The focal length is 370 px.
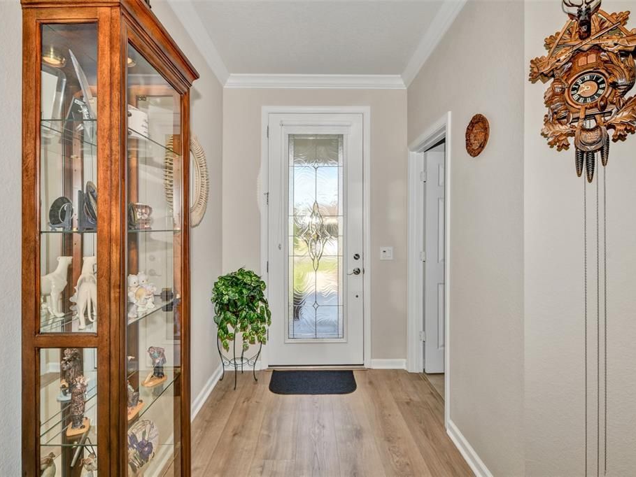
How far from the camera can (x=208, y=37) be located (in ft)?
8.85

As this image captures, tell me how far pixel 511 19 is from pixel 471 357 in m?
1.71

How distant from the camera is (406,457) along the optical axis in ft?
6.97

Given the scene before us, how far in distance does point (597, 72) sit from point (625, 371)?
46.9 inches

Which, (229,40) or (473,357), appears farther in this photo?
(229,40)

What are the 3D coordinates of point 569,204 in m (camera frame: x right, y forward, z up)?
(1.04, 1.51, 0.14)

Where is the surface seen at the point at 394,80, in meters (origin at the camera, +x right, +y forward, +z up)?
(0.71, 3.40, 1.46)

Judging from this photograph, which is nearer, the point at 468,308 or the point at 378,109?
the point at 468,308

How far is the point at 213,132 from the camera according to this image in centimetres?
307

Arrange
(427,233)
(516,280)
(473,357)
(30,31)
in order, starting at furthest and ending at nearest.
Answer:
(427,233)
(473,357)
(516,280)
(30,31)

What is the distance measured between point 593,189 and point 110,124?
5.87 feet

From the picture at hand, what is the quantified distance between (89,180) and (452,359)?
2.18m

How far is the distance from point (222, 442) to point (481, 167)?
7.28ft

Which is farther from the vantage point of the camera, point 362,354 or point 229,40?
point 362,354

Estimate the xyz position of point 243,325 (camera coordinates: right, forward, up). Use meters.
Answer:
(-0.57, 2.83, -0.67)

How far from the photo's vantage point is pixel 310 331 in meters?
3.48

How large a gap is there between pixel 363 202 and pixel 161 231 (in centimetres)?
223

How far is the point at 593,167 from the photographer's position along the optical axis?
1.47 meters

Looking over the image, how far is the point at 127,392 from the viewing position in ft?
4.07

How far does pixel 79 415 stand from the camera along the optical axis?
1.19m

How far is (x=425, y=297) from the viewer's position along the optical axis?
3317mm

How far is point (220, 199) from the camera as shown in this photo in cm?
332

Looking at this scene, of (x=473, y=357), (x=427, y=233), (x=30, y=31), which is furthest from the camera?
(x=427, y=233)
